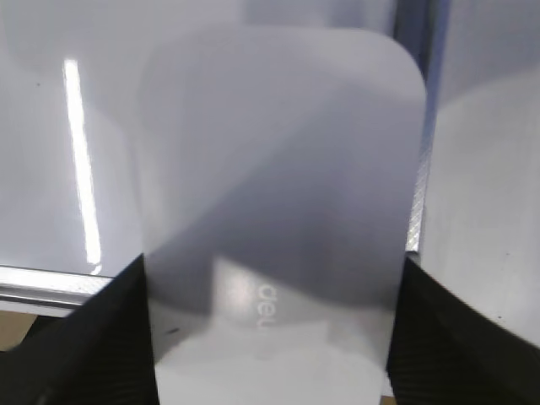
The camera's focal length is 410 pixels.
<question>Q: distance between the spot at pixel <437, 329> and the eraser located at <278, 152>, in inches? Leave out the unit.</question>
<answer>1.8</answer>
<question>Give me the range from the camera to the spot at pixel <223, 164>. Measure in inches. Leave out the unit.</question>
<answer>3.5</answer>
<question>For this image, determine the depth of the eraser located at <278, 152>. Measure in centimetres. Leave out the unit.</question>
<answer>8.8</answer>
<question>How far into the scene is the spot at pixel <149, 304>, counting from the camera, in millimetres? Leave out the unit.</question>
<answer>102</answer>
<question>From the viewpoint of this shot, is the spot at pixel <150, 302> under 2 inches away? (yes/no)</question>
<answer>No</answer>
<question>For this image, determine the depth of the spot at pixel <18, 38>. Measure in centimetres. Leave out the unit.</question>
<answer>18.6</answer>
